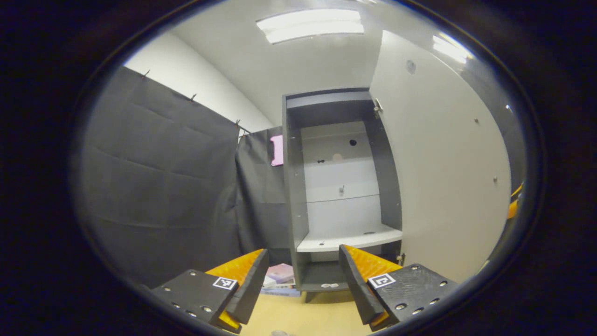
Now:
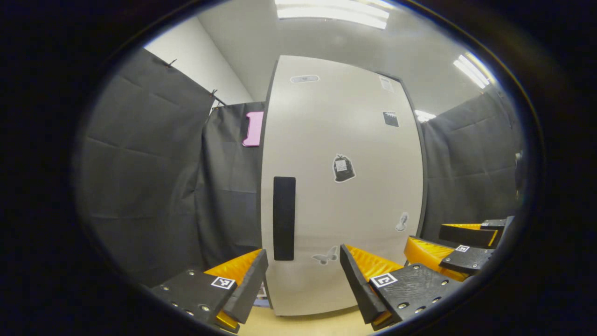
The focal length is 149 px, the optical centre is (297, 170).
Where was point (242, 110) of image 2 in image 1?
[266, 136]
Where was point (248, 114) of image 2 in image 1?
[271, 138]
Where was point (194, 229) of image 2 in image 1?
[234, 238]
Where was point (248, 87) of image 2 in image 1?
[267, 115]
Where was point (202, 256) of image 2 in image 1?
hidden
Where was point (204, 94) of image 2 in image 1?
[229, 124]
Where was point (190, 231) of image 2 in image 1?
[231, 240]
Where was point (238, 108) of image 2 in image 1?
[262, 135]
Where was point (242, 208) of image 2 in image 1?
[277, 217]
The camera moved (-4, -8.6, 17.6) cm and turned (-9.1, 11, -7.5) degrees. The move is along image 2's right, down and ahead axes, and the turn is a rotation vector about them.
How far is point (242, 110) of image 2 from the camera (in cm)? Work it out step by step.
Same point in image 1: (266, 136)
Lens distortion: too large to triangulate
Depth ≈ 113.6 cm
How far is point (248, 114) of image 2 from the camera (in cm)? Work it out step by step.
Same point in image 1: (271, 138)
Lens distortion: too large to triangulate
Depth ≈ 110.1 cm
